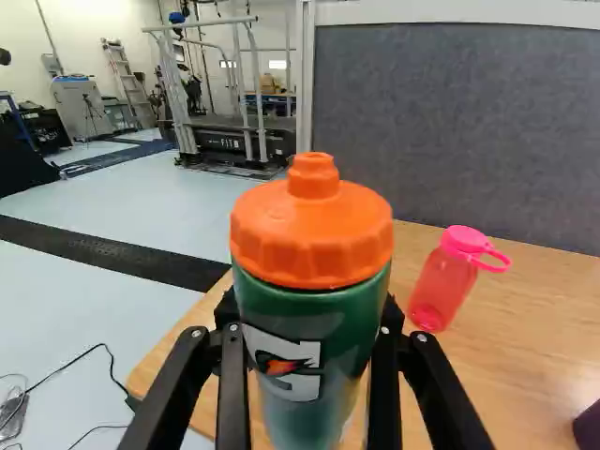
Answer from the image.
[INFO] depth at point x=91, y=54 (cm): 411.0
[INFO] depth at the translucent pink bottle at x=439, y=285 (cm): 32.1
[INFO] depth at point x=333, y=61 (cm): 55.8
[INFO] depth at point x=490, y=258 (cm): 52.8
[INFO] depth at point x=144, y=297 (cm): 130.7
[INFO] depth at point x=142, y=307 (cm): 125.2
